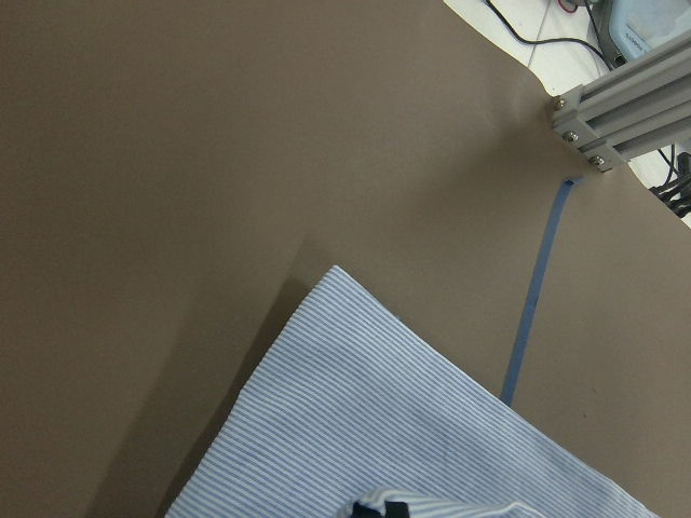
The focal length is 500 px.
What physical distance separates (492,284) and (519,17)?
15.12 inches

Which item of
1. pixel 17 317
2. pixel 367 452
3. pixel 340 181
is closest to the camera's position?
pixel 17 317

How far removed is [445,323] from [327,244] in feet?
0.292

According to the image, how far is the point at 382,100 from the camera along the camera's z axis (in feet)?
1.040

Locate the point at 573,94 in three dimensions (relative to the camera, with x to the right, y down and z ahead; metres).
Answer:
(0.169, -0.124, 0.371)

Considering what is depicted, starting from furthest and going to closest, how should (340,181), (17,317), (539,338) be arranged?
(539,338), (340,181), (17,317)

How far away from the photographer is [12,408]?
0.650 feet

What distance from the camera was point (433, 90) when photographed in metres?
0.339

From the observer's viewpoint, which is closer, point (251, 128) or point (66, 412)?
point (66, 412)

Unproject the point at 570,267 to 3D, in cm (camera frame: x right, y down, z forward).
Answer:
(16.7, 0.4, 37.3)

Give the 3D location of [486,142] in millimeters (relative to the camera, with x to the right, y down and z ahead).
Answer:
(99, -84, 354)

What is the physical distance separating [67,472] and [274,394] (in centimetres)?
9.0

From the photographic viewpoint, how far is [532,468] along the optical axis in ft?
1.012

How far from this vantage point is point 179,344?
233mm

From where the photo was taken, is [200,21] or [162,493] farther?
[200,21]

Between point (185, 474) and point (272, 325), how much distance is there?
7.8 centimetres

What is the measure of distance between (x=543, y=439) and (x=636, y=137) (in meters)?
0.223

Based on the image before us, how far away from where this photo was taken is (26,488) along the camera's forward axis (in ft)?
0.640

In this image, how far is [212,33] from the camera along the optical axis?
26.9cm

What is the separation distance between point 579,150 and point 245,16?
26.7 cm

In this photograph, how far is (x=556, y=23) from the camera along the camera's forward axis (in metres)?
0.595

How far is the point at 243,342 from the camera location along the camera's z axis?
24.7 cm

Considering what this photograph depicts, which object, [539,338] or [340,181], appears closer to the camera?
[340,181]
